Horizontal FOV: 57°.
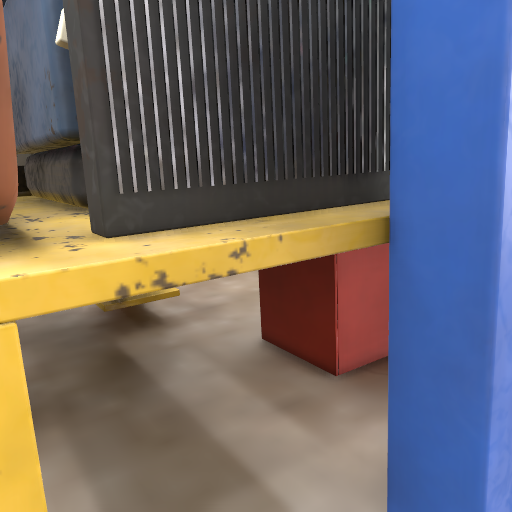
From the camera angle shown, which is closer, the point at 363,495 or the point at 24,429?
the point at 24,429

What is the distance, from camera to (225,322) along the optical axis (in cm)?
145.3

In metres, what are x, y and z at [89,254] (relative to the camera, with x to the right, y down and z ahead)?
(-0.127, -0.001, 0.357)

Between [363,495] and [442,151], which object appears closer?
[442,151]

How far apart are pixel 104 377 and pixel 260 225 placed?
2.681ft

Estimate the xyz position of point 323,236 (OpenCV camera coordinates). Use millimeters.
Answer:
(64, -18, 441)

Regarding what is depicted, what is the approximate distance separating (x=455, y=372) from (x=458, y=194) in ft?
0.551

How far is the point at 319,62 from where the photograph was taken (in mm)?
530

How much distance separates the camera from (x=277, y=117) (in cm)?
51.2

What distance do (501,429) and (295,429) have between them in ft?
1.582

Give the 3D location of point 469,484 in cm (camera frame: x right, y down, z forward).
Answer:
(20.5, 22.0, 45.0)

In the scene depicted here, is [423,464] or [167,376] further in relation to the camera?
[167,376]

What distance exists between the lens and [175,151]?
45.2cm

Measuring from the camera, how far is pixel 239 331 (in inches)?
53.99

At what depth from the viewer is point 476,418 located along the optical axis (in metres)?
0.432

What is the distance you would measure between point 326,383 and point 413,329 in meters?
0.594

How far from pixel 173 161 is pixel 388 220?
0.227 metres

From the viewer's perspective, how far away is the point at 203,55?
45.1cm

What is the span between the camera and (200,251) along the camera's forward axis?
1.214 feet

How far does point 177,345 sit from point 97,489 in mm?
571

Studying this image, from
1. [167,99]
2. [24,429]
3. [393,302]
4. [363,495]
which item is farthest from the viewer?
[363,495]

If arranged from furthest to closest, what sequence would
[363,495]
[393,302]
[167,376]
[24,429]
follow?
[167,376] → [363,495] → [393,302] → [24,429]

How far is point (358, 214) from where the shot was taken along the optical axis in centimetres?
50.7
